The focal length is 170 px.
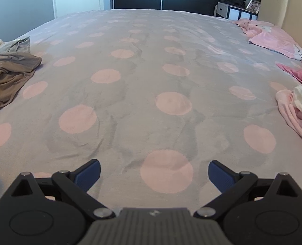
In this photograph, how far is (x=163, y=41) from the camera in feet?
2.06

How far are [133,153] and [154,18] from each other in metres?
1.03

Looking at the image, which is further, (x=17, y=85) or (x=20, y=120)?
(x=17, y=85)

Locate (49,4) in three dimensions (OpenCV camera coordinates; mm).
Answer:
(-1543, -1775, 1884)

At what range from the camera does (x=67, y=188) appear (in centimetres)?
7.0

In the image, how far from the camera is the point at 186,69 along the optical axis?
17.90 inches

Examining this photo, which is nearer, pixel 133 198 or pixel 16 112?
pixel 133 198

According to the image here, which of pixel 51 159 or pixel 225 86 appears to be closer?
pixel 51 159

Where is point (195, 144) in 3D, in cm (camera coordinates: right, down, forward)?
(6.9, 3.4, 26.6)

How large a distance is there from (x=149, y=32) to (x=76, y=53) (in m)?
0.36

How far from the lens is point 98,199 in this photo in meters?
0.19

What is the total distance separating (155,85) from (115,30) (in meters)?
0.53

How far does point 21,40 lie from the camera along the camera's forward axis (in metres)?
0.43

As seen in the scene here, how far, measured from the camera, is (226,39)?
0.75 m

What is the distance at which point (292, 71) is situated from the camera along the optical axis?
527mm

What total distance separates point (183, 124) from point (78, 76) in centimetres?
28.5

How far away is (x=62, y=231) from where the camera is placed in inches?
1.69
